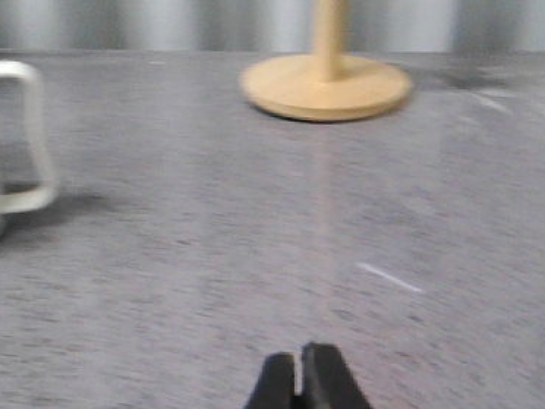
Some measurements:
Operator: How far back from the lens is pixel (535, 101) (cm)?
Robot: About 52.6 cm from the camera.
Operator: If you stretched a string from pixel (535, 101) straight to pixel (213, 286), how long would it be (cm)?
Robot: They're about 32.4 cm apart.
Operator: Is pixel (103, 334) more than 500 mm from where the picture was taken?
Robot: Nope
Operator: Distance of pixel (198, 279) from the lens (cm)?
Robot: Depth: 32.3 cm.
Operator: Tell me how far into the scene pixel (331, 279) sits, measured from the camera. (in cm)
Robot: It's 31.8 cm away.
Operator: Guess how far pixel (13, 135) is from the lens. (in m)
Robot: 0.503 m.
